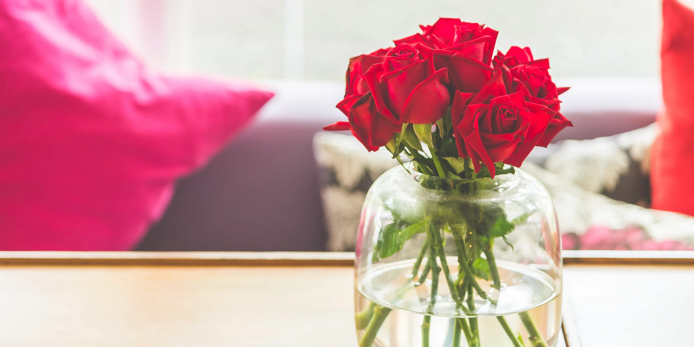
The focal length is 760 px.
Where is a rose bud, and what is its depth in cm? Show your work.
Pixel: (497, 124)
Endpoints: (453, 123), (546, 127)
Apparent span = √((546 - 453)² + (127 - 123)²) = 93 px
Physical span ≈ 6.5 cm
Distance from the camera = focal length × physical span / apparent span = 760 × 6.5 / 93 = 53.1 cm
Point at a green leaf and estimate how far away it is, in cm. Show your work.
Pixel: (396, 237)
Endpoints: (374, 251), (430, 217)
Apparent span = √((430 - 374)² + (251 - 217)²) = 66 px
Physical span ≈ 5.3 cm
Distance from the camera = focal length × physical span / apparent span = 760 × 5.3 / 66 = 61.0 cm
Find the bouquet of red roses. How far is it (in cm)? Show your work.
Pixel: (452, 101)
Endpoints: (346, 93), (558, 109)
Apparent span = √((558 - 346)² + (109 - 93)²) = 213 px
Physical span ≈ 15.4 cm
Distance from the camera = focal length × physical span / apparent span = 760 × 15.4 / 213 = 54.9 cm
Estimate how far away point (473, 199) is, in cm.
59.1
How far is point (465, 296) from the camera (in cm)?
59.5
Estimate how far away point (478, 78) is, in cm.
55.2
